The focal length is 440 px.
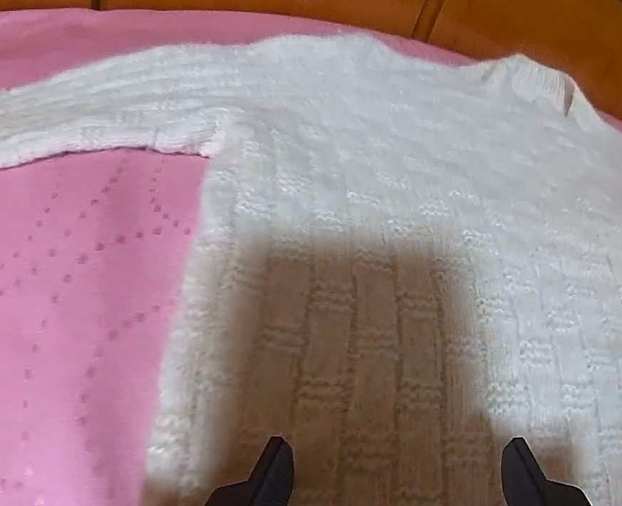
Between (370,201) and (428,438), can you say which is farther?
(370,201)

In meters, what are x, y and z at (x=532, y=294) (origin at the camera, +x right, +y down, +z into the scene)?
(0.096, 0.016, 0.175)

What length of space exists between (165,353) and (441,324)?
0.100m

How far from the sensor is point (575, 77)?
1.509 feet

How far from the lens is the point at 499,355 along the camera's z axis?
15.3cm

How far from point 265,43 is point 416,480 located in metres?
0.294

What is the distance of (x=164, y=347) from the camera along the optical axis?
0.485 ft

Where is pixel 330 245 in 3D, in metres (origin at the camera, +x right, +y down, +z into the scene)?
(0.008, -0.003, 0.178)

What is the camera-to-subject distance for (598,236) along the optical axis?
0.212 meters

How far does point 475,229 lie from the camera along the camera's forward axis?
19.6 cm

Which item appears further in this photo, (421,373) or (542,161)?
(542,161)

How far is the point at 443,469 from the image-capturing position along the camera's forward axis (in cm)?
12.2

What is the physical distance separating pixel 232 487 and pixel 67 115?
23.4cm

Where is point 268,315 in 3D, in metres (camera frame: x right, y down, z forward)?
(-0.015, 0.021, 0.153)

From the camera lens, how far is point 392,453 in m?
0.125

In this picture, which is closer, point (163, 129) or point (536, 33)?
point (163, 129)

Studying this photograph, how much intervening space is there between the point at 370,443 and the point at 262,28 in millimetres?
373

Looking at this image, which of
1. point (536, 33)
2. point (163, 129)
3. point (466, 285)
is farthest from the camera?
point (536, 33)

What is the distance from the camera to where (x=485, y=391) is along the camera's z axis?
0.467ft

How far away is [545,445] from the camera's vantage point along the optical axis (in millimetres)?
129

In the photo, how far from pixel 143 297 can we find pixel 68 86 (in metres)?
0.199

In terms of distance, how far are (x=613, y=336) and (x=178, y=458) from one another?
0.189 m

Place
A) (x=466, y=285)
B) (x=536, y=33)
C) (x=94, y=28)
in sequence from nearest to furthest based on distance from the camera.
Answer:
(x=466, y=285) < (x=94, y=28) < (x=536, y=33)
